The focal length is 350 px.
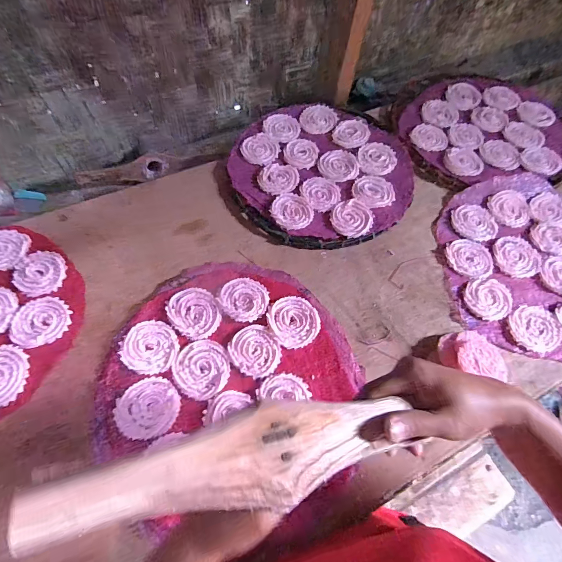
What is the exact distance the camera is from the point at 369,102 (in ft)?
3.152

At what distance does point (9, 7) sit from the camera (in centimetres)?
53.0

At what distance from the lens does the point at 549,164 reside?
702mm

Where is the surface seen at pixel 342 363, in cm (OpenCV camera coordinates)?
(9.0, 12.1, 50.7)

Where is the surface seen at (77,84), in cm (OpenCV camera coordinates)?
(-37.3, -36.0, 65.2)

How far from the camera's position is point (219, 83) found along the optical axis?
76.7 centimetres

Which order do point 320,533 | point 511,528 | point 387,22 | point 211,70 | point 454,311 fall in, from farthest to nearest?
point 511,528
point 387,22
point 211,70
point 454,311
point 320,533

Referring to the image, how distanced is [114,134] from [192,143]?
17.1 centimetres

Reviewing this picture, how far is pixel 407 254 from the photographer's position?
1.988ft

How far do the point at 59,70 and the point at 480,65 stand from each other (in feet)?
3.645

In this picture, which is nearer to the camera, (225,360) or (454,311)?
(225,360)

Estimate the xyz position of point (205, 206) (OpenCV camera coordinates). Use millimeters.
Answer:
(-140, -139, 660)

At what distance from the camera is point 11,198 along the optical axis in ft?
2.357

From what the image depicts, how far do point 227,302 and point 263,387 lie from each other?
0.142 meters

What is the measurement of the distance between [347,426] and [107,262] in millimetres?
487

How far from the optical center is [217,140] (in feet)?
2.842

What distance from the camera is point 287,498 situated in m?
0.217

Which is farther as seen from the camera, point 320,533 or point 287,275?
point 287,275

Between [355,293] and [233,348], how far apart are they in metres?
0.217

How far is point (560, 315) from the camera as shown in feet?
1.808

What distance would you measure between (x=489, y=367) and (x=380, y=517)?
251mm

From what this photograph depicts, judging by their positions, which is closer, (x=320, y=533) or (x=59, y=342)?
(x=320, y=533)

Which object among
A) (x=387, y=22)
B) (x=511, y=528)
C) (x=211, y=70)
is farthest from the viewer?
(x=511, y=528)
